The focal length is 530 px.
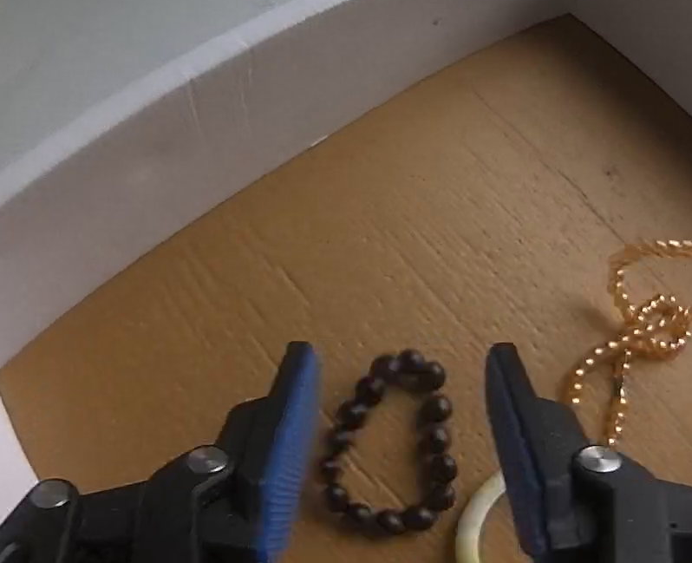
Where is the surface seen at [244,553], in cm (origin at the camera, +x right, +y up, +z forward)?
(-1.6, -4.0, 7.1)

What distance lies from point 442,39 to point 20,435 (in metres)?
0.310

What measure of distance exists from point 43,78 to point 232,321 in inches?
9.49

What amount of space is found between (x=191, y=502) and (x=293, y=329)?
175 mm

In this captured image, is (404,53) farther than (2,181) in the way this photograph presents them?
Yes

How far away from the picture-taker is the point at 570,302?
25.3 centimetres

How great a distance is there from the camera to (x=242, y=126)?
231 millimetres

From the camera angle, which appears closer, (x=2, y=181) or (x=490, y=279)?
(x=2, y=181)

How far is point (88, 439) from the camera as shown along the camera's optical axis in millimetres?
226

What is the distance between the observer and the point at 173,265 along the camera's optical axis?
25.9 cm

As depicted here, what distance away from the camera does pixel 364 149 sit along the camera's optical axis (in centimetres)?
28.5

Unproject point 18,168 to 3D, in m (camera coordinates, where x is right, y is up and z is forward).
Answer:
(-0.122, 0.038, 0.169)

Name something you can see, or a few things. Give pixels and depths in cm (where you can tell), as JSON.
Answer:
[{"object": "white box", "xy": [228, 99], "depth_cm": 20.9}, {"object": "tangled gold chain", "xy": [653, 315]}]

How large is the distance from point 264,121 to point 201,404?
13.2 cm

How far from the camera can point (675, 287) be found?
0.255 m

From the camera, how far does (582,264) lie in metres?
0.260

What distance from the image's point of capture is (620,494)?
0.068 m

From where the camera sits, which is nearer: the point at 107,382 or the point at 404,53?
the point at 107,382
